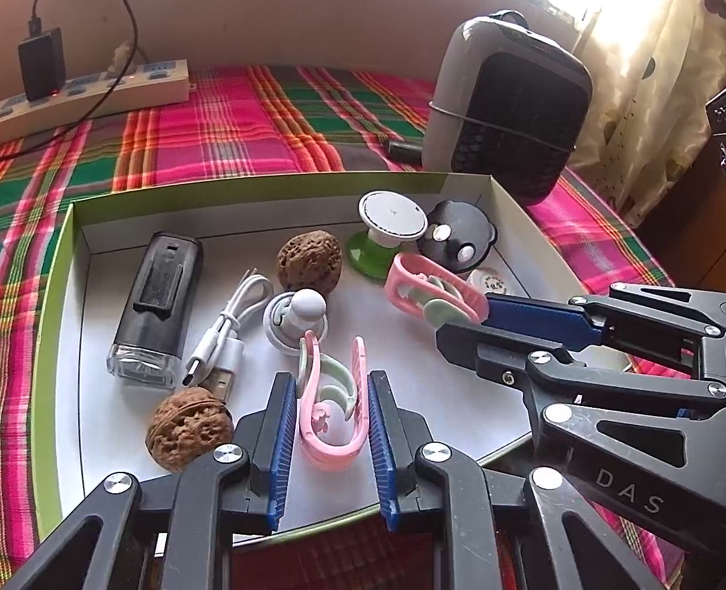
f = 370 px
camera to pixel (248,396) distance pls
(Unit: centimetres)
roughly 12.9 cm
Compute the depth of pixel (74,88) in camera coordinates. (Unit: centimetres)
roughly 22.3 cm
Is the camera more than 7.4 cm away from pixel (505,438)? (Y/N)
Y
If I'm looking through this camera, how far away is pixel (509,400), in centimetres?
roughly 15.7 cm
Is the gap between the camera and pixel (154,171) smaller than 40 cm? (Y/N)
Y
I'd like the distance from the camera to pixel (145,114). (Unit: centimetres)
roughly 24.7 cm
